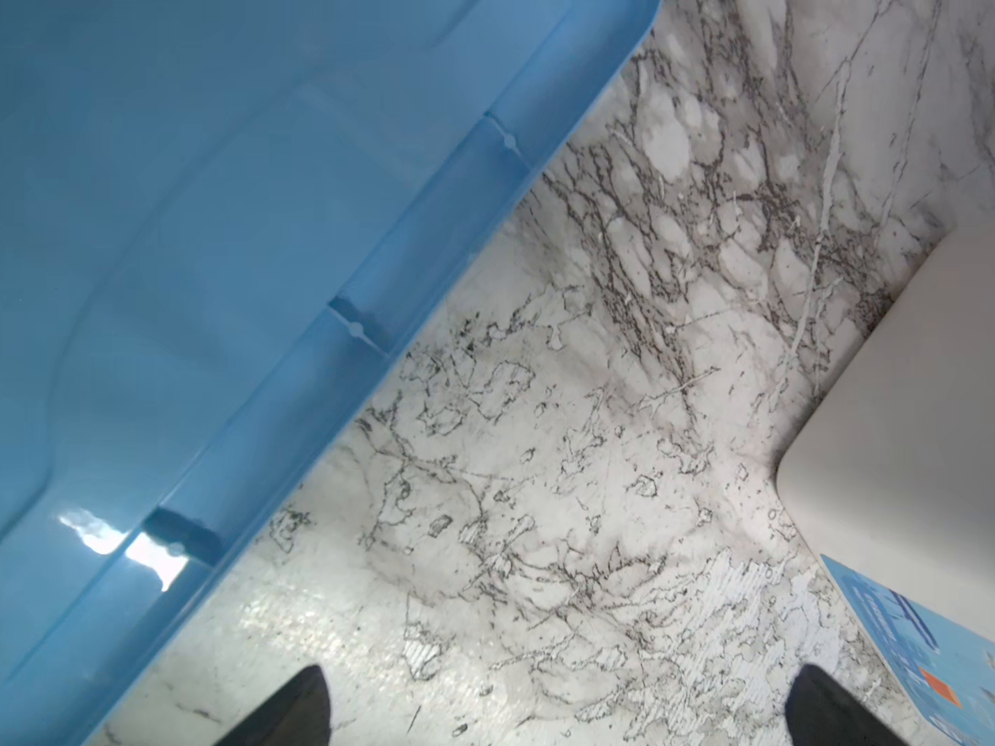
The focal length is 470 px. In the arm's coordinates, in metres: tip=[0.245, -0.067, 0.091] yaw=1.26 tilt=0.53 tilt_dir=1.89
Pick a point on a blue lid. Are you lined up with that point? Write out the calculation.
Blue lid: at (185, 201)
Where the gripper would land: (448, 539)
Offset right in the image ≈ -0.066 m
Offset up in the image ≈ 0.101 m
Image right, in the arm's axes = (cos(yaw), sin(yaw)) = (cos(1.26), sin(1.26)) = (0.306, 0.952)
Image up, in the arm's axes = (-sin(yaw), cos(yaw)) = (-0.952, 0.306)
Move = offset right · image right + offset up · image up = -0.066 · (0.306, 0.952) + 0.101 · (-0.952, 0.306) = (-0.116, -0.032) m
Target = tip + move = (0.245, -0.067) + (-0.116, -0.032) = (0.129, -0.099) m
Distance to move = √((-0.116)² + (-0.032)²) = 0.120 m
Lined up (within 0.02 m)? 0.120 ≥ 0.02, so no
